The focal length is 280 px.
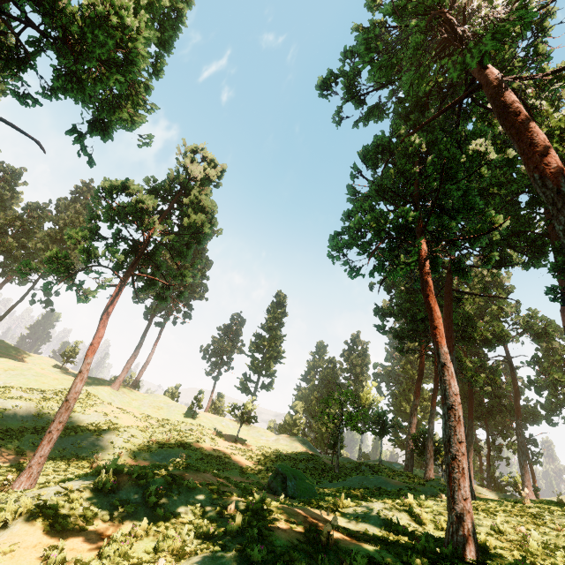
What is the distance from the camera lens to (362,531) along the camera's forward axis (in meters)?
8.98

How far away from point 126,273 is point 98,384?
2971 cm

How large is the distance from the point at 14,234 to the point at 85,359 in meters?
45.2

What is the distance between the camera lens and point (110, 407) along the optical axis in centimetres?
2973

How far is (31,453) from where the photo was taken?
59.6 feet

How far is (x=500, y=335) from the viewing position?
1405 inches

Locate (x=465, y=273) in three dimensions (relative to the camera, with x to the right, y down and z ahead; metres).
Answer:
(9.42, -0.48, 14.52)

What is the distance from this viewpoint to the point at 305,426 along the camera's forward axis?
66.1 meters

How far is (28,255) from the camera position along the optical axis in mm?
45562

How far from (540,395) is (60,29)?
189 ft

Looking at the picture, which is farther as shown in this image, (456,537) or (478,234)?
(478,234)

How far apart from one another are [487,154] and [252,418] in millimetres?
34129

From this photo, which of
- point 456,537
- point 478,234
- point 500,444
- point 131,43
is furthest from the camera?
point 500,444

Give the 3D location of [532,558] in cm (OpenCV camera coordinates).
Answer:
(663, 731, 749)

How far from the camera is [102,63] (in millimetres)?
11016

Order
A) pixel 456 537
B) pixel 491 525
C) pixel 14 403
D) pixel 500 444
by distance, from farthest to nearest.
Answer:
pixel 500 444 > pixel 14 403 > pixel 491 525 > pixel 456 537

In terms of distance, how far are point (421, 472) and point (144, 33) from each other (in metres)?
48.3

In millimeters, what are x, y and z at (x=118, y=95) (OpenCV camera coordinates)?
(-6621, -7549, 11422)

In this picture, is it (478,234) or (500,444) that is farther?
(500,444)

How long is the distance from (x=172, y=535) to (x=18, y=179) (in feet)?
235

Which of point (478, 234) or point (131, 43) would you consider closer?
point (131, 43)

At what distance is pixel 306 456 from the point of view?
29.7m

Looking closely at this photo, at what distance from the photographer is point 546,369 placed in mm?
39531
